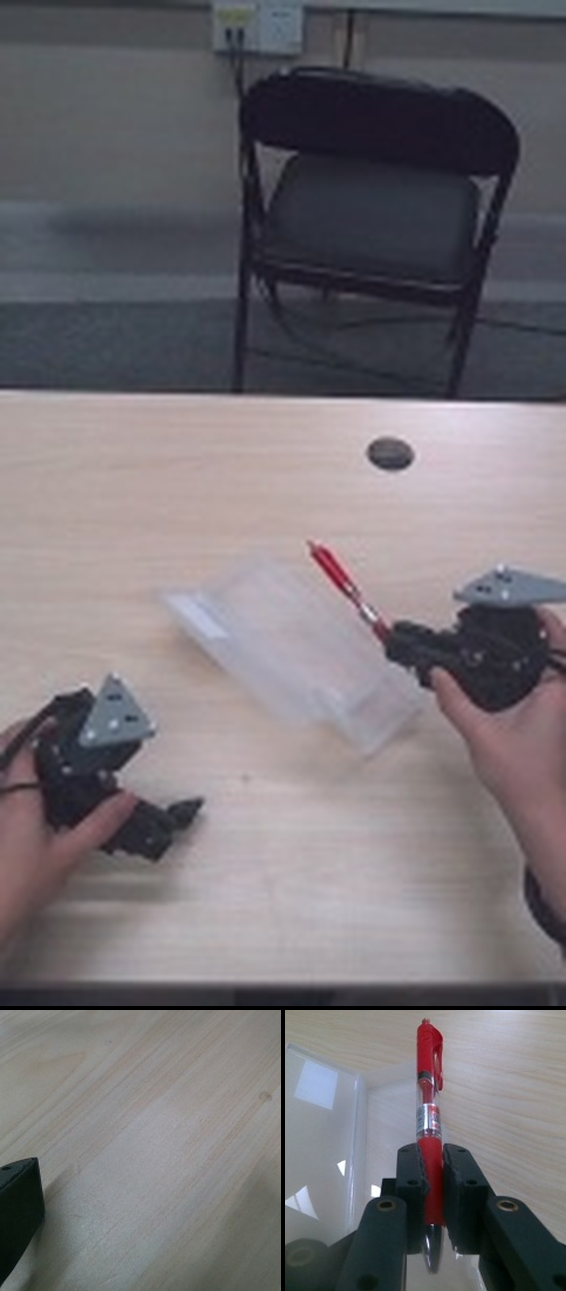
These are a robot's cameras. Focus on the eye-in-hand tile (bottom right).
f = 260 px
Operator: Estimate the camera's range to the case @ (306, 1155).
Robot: 0.174 m
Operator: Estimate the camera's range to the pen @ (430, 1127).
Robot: 0.114 m
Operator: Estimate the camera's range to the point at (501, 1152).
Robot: 0.200 m
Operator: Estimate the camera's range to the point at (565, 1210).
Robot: 0.165 m
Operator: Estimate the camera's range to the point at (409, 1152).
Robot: 0.097 m
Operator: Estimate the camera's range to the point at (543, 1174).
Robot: 0.183 m
